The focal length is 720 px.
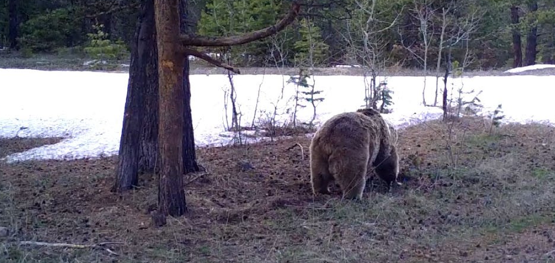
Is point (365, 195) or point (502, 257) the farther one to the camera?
point (365, 195)

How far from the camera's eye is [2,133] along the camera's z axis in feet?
55.3

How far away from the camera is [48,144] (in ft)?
50.6

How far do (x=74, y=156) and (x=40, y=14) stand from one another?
28205 millimetres

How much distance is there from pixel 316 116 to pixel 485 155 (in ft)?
16.5

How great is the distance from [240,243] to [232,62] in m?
9.76

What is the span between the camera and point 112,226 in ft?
28.1

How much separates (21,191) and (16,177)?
1.30 metres

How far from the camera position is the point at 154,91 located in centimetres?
1006

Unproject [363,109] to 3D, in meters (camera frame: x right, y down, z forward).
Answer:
(1.31, -0.33, 11.01)

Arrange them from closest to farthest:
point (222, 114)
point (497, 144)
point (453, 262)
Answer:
1. point (453, 262)
2. point (497, 144)
3. point (222, 114)

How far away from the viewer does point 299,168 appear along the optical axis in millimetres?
12018

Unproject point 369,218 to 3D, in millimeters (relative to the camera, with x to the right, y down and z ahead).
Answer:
(1143, 1079, 8979)

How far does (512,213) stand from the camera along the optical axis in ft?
30.1

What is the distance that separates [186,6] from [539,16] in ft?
98.7

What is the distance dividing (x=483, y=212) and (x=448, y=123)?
692 centimetres

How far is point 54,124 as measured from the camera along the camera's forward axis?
17448 millimetres

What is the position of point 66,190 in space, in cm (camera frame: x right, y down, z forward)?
(-304, 85, 1055)

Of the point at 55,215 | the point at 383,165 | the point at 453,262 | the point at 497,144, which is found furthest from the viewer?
the point at 497,144

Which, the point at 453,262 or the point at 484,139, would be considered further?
the point at 484,139

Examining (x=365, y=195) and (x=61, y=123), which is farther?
(x=61, y=123)

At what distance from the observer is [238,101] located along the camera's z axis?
1749 centimetres

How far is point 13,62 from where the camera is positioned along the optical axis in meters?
33.1
